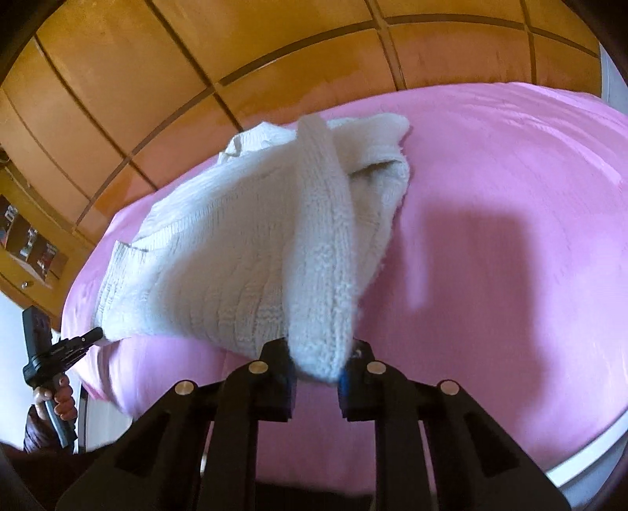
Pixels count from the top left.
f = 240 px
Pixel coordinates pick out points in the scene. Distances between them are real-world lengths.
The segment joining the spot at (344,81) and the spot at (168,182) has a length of 57 centimetres.
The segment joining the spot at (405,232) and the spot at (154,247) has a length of 36 centimetres.
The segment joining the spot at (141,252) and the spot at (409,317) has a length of 40 centimetres.
